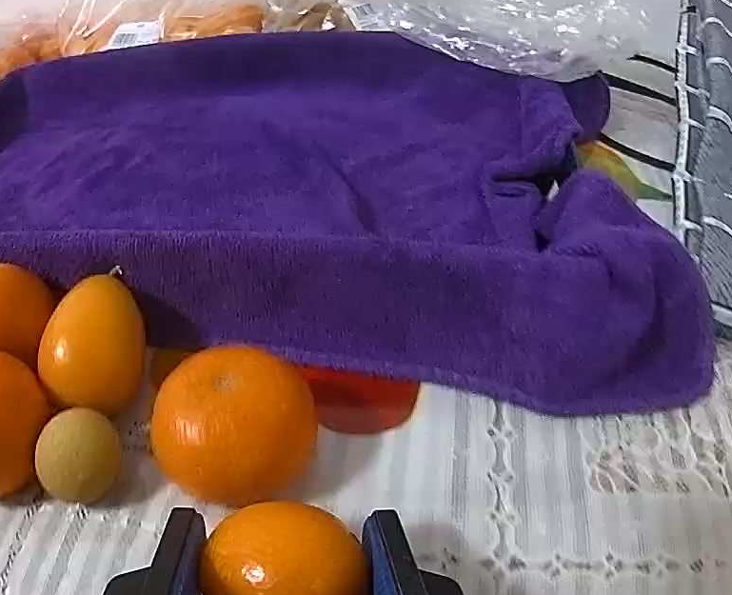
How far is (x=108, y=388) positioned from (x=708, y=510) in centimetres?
16.6

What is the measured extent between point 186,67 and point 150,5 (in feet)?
0.418

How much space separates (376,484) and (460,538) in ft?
0.084

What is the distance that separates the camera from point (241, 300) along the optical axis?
0.164m

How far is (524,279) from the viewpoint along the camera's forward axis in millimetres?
147

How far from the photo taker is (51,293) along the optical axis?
6.56 inches

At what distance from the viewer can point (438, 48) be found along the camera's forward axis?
0.936 ft

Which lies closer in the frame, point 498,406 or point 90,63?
point 498,406

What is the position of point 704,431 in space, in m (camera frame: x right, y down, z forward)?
(0.101, 0.035, 0.149)

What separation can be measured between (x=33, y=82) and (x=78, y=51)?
9.2cm

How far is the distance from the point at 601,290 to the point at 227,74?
258mm

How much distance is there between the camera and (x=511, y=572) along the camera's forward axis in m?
0.122

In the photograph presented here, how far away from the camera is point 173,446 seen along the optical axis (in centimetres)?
12.4

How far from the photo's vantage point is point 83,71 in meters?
0.327

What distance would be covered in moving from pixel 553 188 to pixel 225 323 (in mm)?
134

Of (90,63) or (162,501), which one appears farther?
(90,63)

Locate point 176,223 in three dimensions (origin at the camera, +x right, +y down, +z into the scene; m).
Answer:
(-0.074, -0.031, 0.223)

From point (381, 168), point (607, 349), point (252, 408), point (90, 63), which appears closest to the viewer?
point (252, 408)

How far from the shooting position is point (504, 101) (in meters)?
0.268

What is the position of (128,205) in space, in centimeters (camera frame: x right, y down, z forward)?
(-10.1, -4.2, 23.6)

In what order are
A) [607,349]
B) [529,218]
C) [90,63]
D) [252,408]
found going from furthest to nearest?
[90,63] > [529,218] > [607,349] > [252,408]

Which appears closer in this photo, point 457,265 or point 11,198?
point 457,265

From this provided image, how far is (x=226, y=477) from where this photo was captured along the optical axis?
0.401ft
